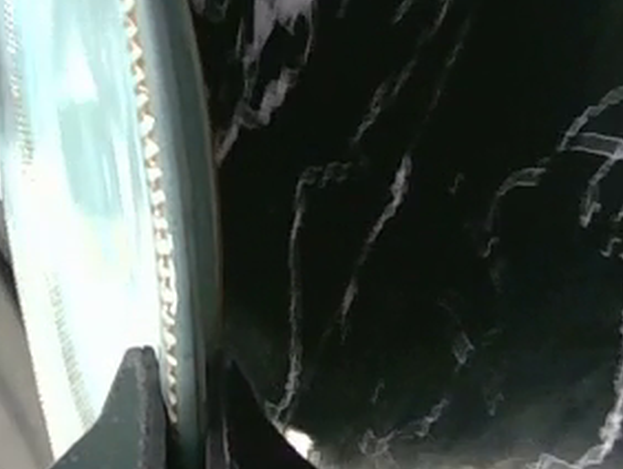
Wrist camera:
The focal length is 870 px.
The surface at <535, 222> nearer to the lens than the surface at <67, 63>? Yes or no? yes
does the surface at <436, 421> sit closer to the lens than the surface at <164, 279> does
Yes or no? no
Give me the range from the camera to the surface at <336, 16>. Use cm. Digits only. 18.1
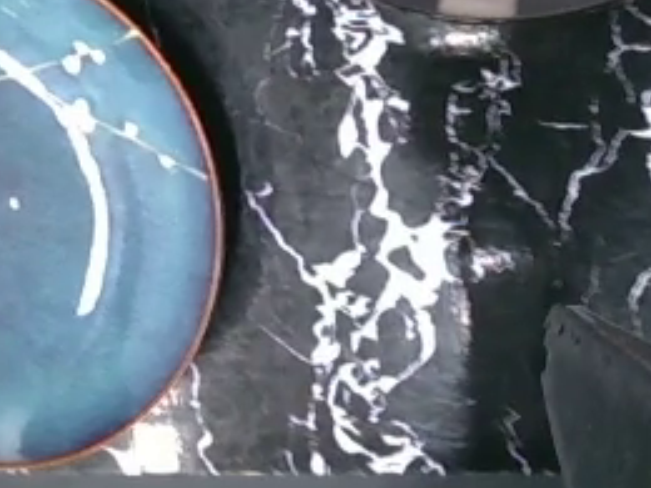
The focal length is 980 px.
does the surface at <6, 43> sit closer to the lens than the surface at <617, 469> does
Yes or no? no
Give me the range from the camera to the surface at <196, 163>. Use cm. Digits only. 36.7
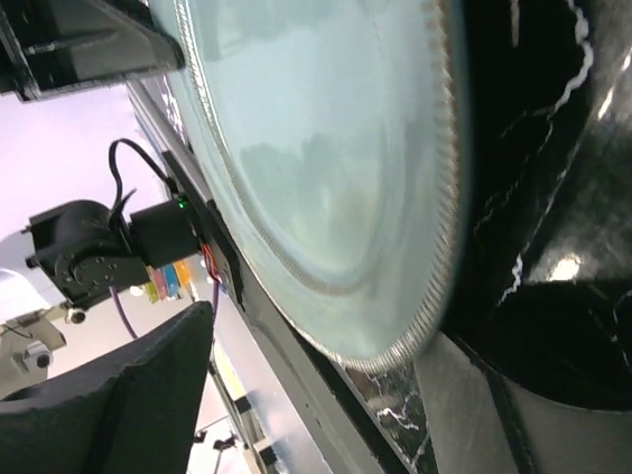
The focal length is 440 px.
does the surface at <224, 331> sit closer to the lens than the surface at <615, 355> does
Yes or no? no
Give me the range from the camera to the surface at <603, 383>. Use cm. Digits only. 9.4
